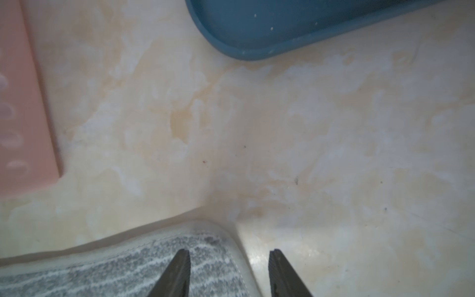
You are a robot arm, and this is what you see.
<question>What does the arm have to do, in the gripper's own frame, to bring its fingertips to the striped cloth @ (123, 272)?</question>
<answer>8.3 cm to the left / 4.0 cm down / 1.0 cm forward</answer>
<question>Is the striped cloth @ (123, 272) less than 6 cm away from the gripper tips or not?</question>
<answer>nope</answer>
